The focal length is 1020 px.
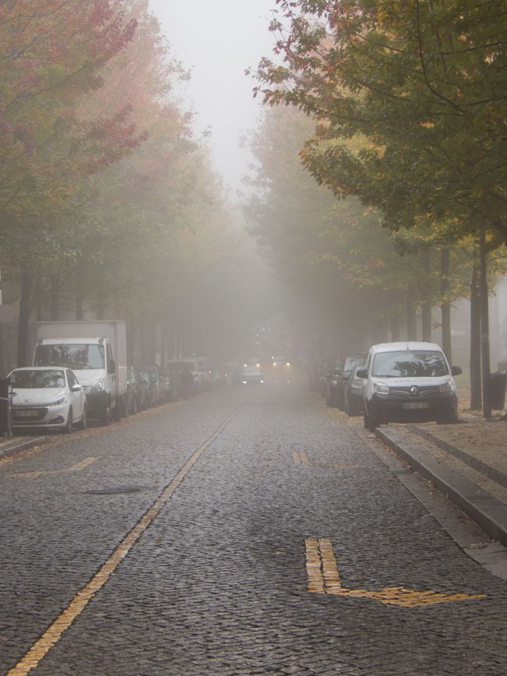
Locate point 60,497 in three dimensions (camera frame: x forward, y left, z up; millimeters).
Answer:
(12368, 2327, -1922)

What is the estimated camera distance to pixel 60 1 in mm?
22525

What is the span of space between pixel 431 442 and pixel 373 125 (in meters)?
5.57

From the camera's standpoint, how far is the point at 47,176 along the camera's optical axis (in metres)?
22.5

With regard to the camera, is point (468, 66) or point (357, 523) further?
point (468, 66)

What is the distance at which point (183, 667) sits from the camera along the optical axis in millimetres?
5242

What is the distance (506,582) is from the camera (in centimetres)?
732

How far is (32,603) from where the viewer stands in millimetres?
6768

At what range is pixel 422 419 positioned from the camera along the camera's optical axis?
23.0 meters

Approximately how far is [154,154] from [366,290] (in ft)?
32.4

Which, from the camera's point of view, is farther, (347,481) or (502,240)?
(502,240)

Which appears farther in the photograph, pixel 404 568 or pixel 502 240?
pixel 502 240

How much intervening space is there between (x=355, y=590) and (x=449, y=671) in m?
1.97

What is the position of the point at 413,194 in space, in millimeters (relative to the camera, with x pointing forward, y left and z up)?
(15297, -2386, 2147)

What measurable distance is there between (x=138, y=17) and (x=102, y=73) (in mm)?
11914

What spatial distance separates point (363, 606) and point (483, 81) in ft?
29.7

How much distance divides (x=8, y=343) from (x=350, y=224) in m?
20.1

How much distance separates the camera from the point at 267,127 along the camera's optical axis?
54369 millimetres

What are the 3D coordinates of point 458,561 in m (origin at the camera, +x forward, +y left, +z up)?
(8.15, -1.63, -1.78)

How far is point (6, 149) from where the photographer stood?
70.0 ft

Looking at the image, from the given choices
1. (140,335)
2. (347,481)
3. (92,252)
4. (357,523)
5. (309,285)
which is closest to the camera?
(357,523)

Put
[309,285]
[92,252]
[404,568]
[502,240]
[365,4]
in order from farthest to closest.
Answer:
[309,285], [92,252], [502,240], [365,4], [404,568]

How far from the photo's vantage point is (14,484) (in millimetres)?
13999
